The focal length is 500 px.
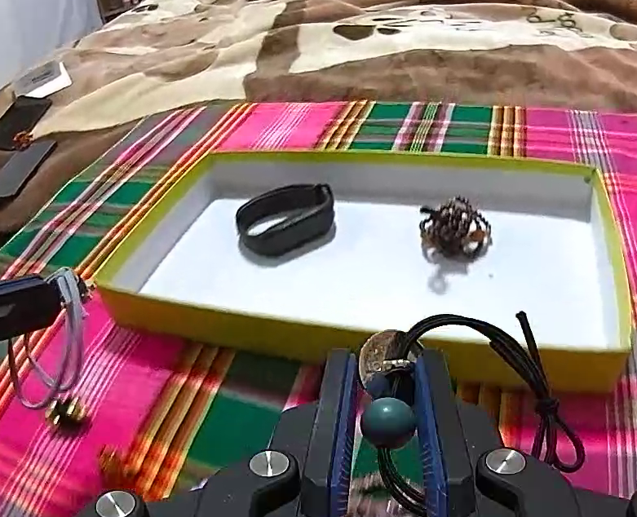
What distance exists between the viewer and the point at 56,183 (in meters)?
0.617

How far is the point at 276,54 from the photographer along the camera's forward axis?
82.6cm

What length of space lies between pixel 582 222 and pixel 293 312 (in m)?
0.189

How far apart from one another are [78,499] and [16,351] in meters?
0.126

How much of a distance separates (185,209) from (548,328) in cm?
25.4

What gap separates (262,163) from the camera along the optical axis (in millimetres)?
364

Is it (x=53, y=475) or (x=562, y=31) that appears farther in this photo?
(x=562, y=31)

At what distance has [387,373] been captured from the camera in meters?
0.124

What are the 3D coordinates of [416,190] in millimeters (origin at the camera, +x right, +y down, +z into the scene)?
(65, -46, 331)

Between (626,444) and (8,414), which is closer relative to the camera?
(626,444)

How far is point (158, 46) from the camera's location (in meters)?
0.977

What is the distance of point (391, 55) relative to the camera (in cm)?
72.4

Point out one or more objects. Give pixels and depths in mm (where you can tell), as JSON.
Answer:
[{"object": "black cord necklace", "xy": [536, 370]}, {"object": "yellow tray", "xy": [352, 325]}, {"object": "teal bead", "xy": [389, 421], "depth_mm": 111}]

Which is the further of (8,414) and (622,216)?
(622,216)

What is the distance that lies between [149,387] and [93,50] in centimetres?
101.4

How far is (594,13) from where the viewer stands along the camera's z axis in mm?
886

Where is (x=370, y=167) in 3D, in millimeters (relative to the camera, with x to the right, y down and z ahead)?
(35, -62, 336)

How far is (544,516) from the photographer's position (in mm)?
64
